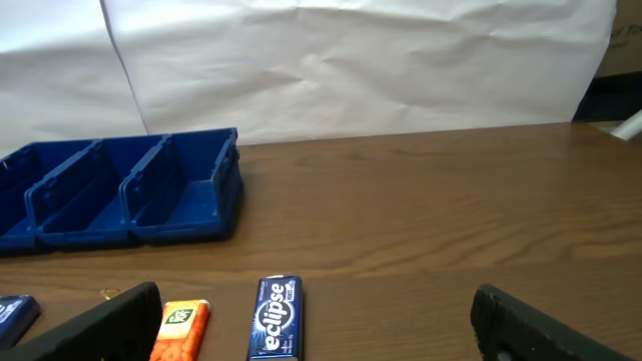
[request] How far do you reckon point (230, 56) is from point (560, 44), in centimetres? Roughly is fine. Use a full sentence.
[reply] The distance of point (230, 56) from point (560, 44) is about 55 cm.
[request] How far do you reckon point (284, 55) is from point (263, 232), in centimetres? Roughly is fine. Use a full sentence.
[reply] The distance of point (284, 55) from point (263, 232) is about 30 cm.
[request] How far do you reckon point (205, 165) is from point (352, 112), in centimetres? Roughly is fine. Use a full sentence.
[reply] The distance of point (205, 165) from point (352, 112) is about 27 cm.
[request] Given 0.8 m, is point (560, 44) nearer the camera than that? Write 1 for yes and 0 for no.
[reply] 1
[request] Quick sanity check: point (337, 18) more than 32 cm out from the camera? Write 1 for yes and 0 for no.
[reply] 1
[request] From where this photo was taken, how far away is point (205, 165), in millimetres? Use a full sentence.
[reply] Relative to the camera, point (205, 165) sits at a depth of 489 mm.
